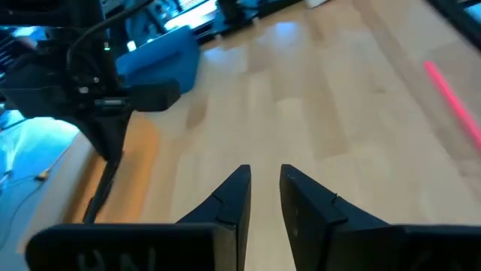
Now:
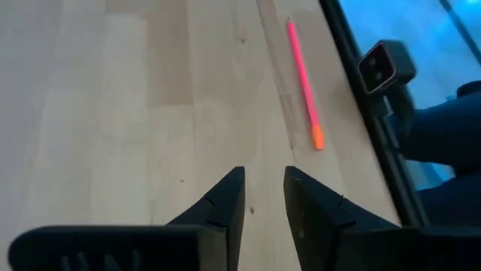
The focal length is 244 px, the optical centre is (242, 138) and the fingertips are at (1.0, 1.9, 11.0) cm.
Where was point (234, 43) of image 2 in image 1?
[374, 94]
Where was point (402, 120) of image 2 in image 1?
out of view
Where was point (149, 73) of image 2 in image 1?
[308, 136]
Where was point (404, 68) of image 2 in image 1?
out of view
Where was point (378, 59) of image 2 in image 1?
out of view
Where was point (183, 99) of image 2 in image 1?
[340, 150]
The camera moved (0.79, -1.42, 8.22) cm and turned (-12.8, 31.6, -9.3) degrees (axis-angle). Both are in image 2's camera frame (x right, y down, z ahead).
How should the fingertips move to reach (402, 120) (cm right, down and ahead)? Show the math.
Same point in image 1: out of view, so can't triangulate
Estimated depth ≈ 25.2 cm
Right of the camera ≈ 16.7 cm
Down from the camera ≈ -1.8 cm
Offset = (right, down, depth) - fingertips = (16.7, -1.8, 25.2) - (1.0, 1.9, 11.0) = (15.7, -3.7, 14.2) cm
Is that point where the fingertips would close? no
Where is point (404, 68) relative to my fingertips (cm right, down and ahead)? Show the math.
Same point in image 1: out of view, so can't triangulate
Estimated depth ≈ 24.1 cm
Right of the camera ≈ 16.2 cm
Down from the camera ≈ -7.0 cm
Offset = (right, down, depth) - fingertips = (16.2, -7.0, 24.1) - (1.0, 1.9, 11.0) = (15.2, -8.9, 13.1) cm
Is that point where the fingertips would close? no
